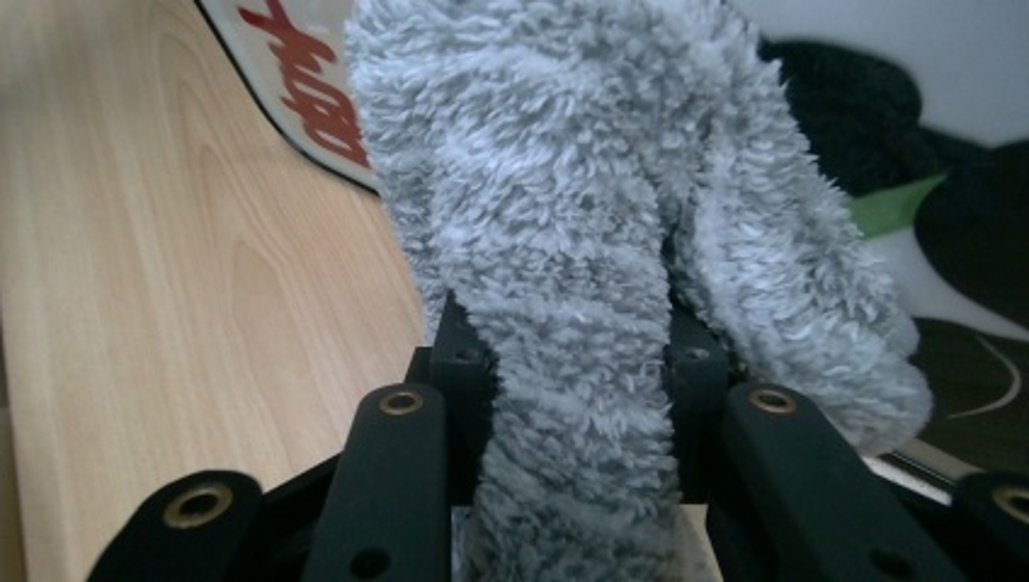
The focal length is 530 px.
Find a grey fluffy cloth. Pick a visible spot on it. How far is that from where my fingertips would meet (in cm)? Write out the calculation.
Where the fingertips would meet: pixel (554, 321), depth ≈ 11.2 cm
Grey fluffy cloth: pixel (588, 144), depth ≈ 7.3 cm
Forward = object depth − fingertip depth = 7.3 − 11.2 = -3.9 cm
Right of the fingertips ≈ 0.2 cm
Down from the fingertips ≈ -2.7 cm
Total distance = √(forward² + right² + down²) = √((-3.9)² + 0.2² + (-2.7)²) = 4.7 cm
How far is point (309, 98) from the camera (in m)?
0.169
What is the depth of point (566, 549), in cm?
7.3
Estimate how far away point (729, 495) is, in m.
0.071
